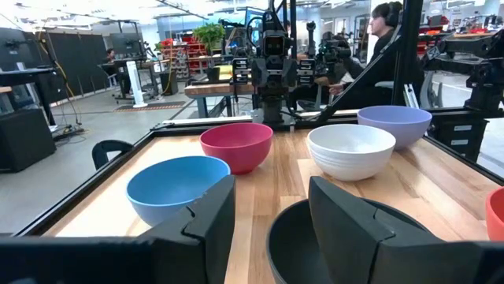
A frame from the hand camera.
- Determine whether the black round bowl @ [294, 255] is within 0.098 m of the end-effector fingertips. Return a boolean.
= False
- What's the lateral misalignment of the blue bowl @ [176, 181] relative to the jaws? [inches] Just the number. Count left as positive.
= 6
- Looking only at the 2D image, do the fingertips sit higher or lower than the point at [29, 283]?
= Higher
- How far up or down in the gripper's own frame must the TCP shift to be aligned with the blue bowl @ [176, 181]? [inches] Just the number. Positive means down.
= 6
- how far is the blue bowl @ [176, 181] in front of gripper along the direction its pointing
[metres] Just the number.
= 0.29
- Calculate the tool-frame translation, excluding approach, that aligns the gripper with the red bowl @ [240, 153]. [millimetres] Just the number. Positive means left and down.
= 35, 119
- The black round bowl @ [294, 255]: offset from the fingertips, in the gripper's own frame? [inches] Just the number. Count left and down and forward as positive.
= -1, 6, 4
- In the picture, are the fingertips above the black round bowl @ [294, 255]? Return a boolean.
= True
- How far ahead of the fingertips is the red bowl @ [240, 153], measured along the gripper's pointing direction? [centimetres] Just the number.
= 34
